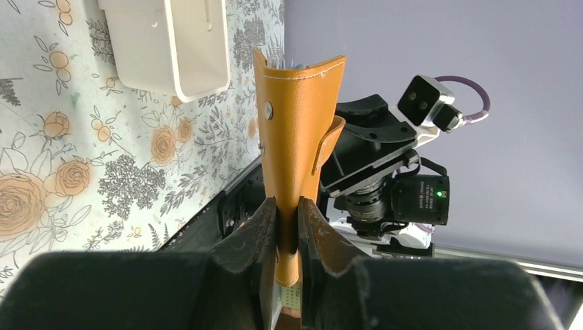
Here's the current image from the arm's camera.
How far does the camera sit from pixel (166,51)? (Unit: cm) It's 21.7 cm away.
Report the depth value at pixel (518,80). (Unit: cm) 64.7 cm from the camera.
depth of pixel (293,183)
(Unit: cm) The depth is 12.7 cm.
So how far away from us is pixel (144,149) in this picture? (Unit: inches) Depth: 11.3 in.
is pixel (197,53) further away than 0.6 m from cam No
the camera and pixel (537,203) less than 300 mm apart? No
